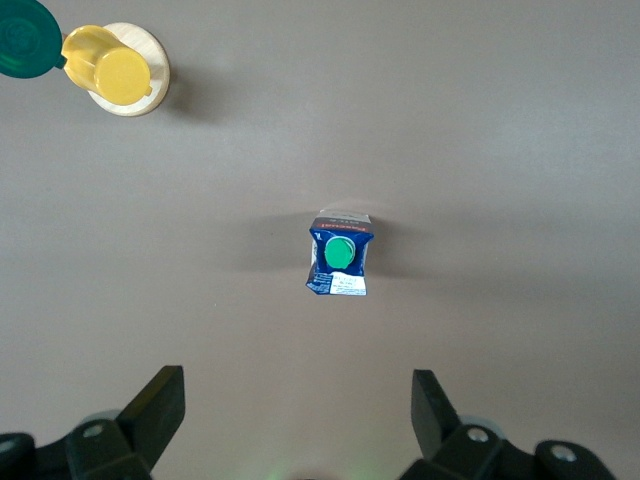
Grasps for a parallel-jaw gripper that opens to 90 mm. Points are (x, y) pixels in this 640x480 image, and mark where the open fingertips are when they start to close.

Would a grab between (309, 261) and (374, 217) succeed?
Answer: No

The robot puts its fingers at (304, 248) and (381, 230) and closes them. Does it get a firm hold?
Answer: Yes

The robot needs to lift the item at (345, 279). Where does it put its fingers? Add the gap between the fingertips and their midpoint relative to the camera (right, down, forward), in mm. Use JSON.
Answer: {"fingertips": [[303, 256], [374, 262]], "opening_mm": 80, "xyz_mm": [18, 17, 436]}

